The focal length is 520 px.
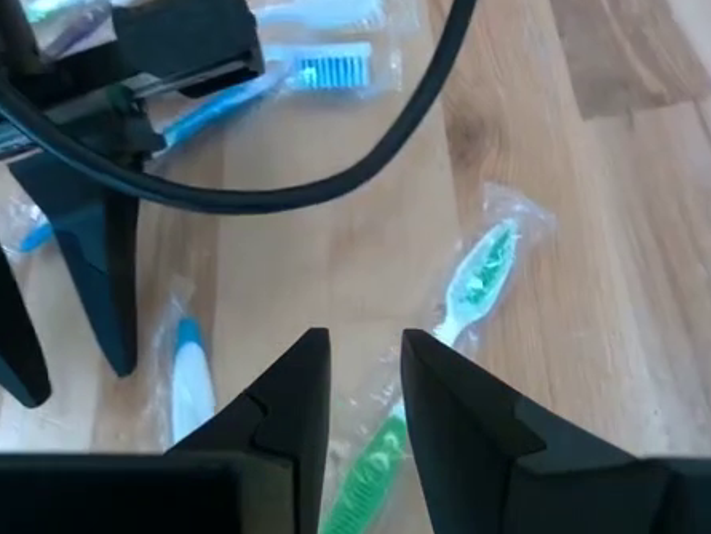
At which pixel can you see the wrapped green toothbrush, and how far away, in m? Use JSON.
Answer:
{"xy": [475, 283], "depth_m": 0.156}

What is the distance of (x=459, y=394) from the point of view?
0.076m

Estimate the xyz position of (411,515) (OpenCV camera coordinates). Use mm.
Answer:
(15, 69, 145)

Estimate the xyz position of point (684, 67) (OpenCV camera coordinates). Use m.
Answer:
(0.106, -0.065, 0.174)

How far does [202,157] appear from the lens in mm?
209

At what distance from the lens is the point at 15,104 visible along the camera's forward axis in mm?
113

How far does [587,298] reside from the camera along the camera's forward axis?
15.5 cm

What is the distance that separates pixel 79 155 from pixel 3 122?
41 mm

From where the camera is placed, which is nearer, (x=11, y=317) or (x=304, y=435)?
(x=304, y=435)

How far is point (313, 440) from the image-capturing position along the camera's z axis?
0.238 ft

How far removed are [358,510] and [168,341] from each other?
8.9 centimetres

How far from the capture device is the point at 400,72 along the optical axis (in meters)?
0.201

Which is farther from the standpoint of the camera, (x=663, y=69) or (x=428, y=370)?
(x=663, y=69)

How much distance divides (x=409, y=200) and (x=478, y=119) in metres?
0.039

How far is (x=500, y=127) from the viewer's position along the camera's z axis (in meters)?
0.182

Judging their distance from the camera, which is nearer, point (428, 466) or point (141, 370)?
point (428, 466)

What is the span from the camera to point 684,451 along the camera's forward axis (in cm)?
13.7

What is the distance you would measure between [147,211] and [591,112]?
0.552 feet
